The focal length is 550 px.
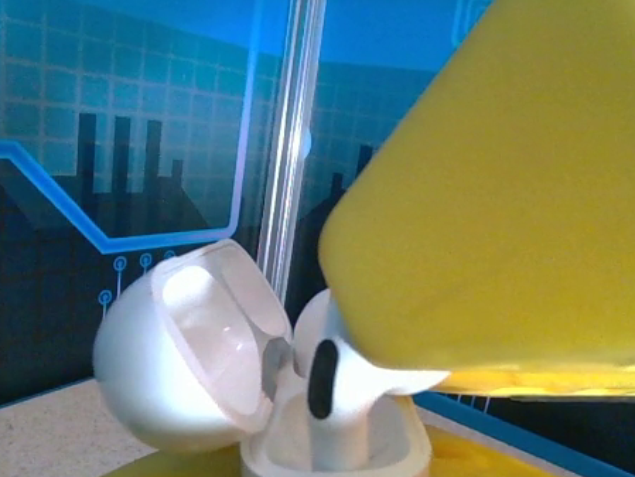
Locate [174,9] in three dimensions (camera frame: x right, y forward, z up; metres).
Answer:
(-0.163, 0.635, 0.261)

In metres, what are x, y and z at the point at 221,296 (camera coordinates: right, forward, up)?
(-0.013, 0.075, -0.008)

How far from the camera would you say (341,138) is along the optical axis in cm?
78.2

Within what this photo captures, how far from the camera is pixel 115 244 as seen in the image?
2.117 feet

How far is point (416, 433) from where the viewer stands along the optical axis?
0.200 feet

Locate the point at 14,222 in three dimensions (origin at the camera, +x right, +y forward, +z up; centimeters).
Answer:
(-29.9, 54.6, 1.5)

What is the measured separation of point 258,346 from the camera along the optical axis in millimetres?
74

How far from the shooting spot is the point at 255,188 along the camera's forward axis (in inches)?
31.96

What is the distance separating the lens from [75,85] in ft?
1.85

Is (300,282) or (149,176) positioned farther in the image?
(300,282)

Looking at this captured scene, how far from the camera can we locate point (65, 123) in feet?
1.85

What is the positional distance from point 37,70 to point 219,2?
0.815 ft

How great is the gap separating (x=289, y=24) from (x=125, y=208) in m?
0.35

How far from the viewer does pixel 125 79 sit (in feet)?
1.99

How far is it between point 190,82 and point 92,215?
20.0 cm

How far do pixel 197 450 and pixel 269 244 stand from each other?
780 millimetres

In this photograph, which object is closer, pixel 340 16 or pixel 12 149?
pixel 12 149

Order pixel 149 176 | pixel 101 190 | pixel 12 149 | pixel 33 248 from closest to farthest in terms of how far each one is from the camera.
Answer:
1. pixel 12 149
2. pixel 33 248
3. pixel 101 190
4. pixel 149 176

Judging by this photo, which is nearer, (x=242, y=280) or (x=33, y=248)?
(x=242, y=280)

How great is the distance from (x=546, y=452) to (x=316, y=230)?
0.42 meters

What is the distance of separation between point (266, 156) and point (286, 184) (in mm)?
50

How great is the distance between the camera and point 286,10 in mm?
775

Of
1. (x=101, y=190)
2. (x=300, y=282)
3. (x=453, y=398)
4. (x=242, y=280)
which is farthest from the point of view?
(x=300, y=282)
